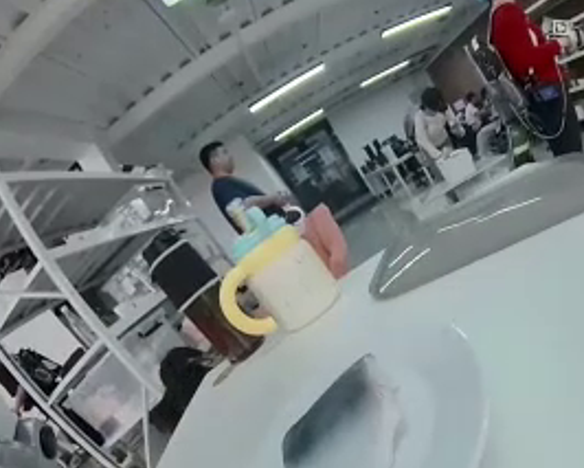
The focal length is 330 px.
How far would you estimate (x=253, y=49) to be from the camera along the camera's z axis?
411.4 cm

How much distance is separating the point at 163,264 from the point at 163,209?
2.363 m

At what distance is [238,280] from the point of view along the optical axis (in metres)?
0.514

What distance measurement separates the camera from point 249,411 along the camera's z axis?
38.6 centimetres

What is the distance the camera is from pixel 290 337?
20.51 inches

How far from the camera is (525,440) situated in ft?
0.369

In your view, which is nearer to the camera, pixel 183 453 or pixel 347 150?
pixel 183 453

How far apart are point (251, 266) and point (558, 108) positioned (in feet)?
4.709

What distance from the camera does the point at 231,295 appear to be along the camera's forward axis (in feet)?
1.658

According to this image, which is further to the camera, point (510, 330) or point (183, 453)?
point (183, 453)

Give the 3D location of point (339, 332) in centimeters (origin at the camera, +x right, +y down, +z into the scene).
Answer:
(5.4, 12.2, 40.8)

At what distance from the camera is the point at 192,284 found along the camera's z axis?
0.583 m

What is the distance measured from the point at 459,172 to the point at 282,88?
3.010 metres

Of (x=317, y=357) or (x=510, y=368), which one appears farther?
(x=317, y=357)

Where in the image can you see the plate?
(442, 390)

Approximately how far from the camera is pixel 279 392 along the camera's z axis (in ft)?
1.225

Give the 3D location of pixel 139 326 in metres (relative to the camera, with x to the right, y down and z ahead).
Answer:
(-0.736, 0.393, 1.615)

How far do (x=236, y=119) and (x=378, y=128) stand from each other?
2.361 m
